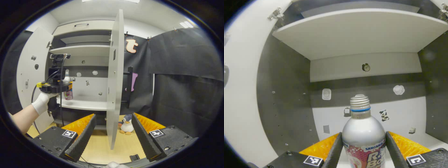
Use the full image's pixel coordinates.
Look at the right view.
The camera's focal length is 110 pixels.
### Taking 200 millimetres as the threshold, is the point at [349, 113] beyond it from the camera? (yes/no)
Yes.

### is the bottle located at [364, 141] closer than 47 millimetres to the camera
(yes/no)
No.

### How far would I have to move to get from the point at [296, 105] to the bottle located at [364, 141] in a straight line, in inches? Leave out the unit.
10.3

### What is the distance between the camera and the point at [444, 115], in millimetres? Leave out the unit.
172

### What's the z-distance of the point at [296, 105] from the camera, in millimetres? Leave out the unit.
304

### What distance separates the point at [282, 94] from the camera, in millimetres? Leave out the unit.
248

